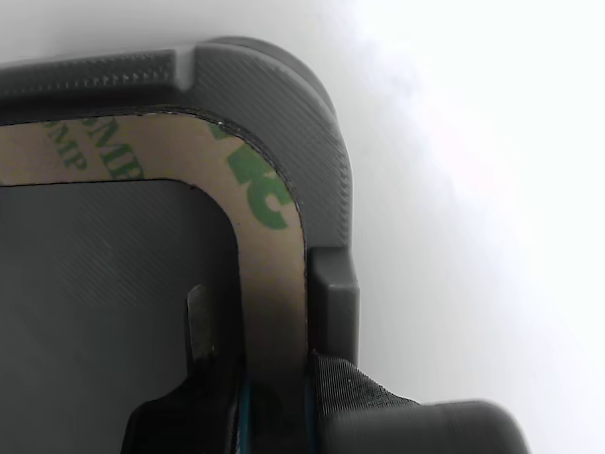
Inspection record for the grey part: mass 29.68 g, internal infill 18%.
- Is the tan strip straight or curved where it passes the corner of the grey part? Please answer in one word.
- Curved
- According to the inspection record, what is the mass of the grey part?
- The mass of the grey part is 29.68 g.
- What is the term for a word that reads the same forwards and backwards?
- A palindrome
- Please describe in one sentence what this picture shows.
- The picture is a close-up of a rounded grey part bearing a tan strip with green lettering, with dark gripper fingers at the lower edge.
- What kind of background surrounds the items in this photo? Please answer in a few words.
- A plain white background
- How much more distant from the viewpoint is pixel (511, 360) than the point at (319, 143) in cm?
- roughly 7.3 cm
